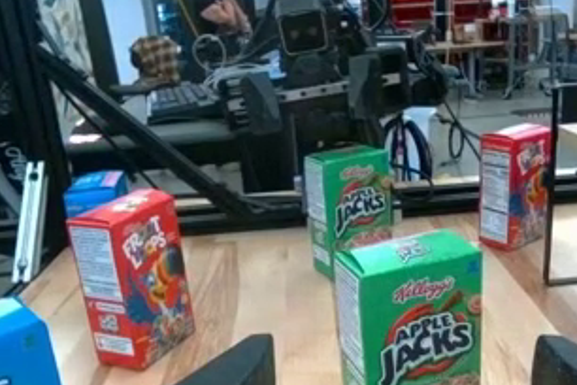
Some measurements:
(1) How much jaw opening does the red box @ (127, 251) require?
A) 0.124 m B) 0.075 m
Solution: B
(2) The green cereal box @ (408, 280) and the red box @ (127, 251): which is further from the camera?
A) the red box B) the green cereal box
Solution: A
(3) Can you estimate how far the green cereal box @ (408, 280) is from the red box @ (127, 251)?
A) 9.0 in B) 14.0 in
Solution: A
